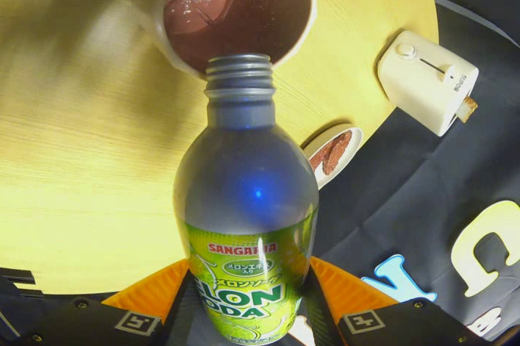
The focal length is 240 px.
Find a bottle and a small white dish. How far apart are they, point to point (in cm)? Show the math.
Bottle: at (246, 197), depth ≈ 8.2 cm
Small white dish: at (337, 129), depth ≈ 43.7 cm
Offset across the image ≈ 18.9 cm
Depth offset = 43.7 - 8.2 = 35.5 cm
Distance = sqrt(offset across the image^2 + depth offset^2) = sqrt(18.9^2 + 35.5^2) = 40.2 cm
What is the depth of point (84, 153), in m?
0.243
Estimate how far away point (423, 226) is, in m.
0.536
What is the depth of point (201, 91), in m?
0.270
